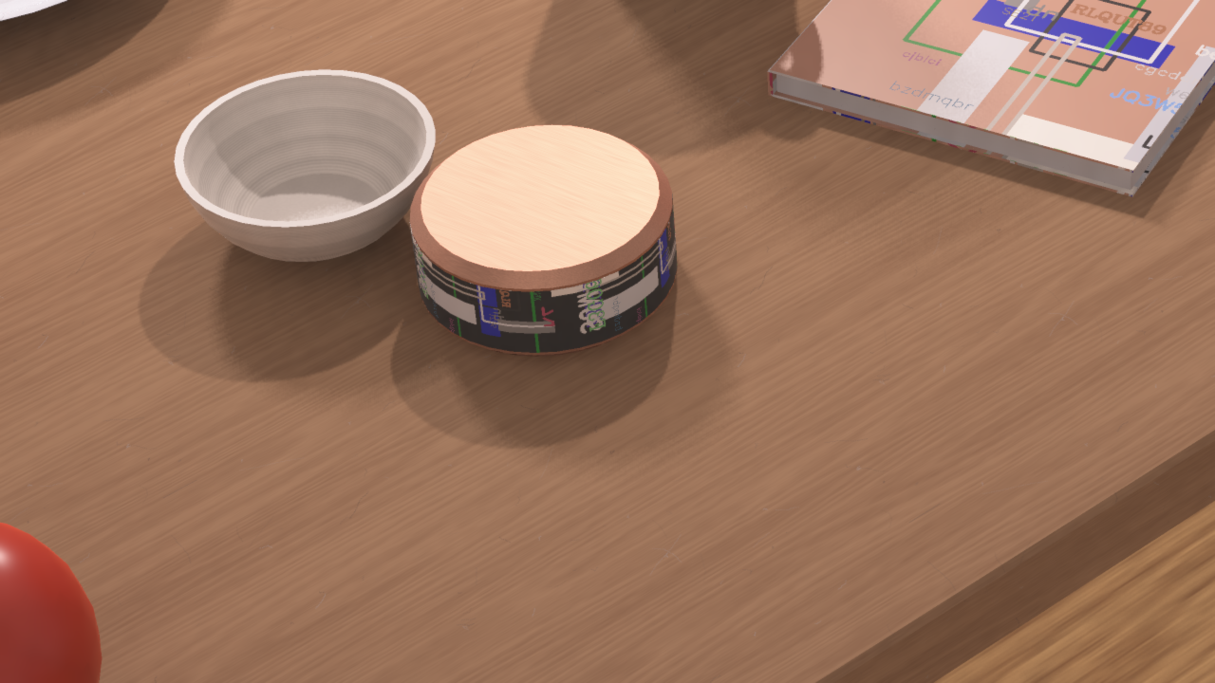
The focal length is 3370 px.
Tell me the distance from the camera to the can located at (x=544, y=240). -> 106.4 cm, roughly.
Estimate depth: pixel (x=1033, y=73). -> I'd say 115.5 cm.
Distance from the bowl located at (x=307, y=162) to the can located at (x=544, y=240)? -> Close to 12.5 cm.
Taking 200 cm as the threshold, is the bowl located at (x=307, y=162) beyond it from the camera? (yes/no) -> no
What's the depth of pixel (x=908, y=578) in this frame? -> That's 98.6 cm.
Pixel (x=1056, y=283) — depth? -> It's 108.6 cm away.
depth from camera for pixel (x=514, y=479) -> Roughly 103.1 cm from the viewpoint.
